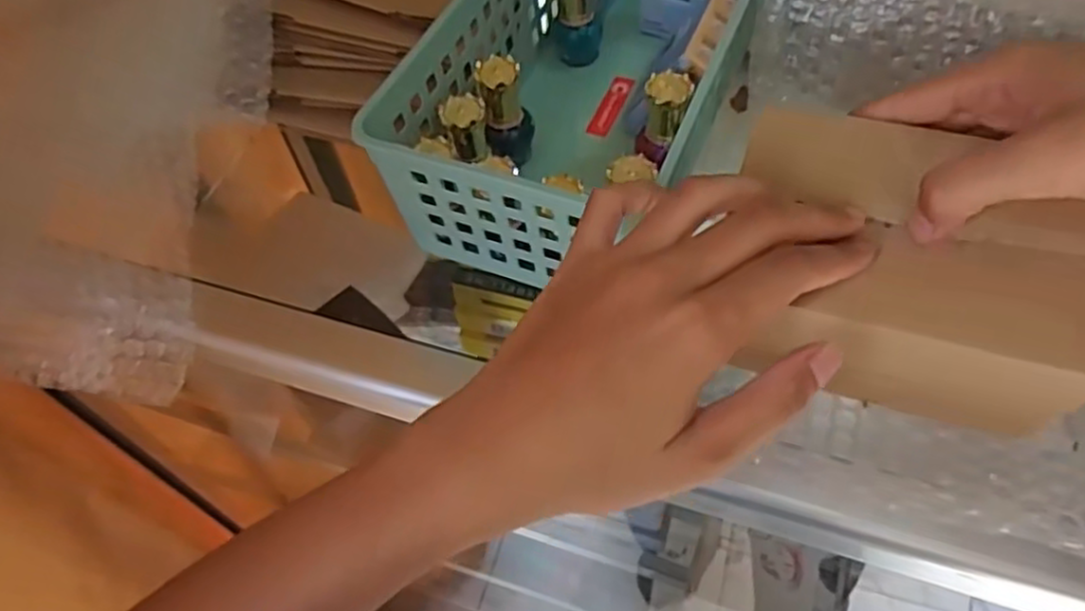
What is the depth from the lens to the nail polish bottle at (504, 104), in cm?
39.4
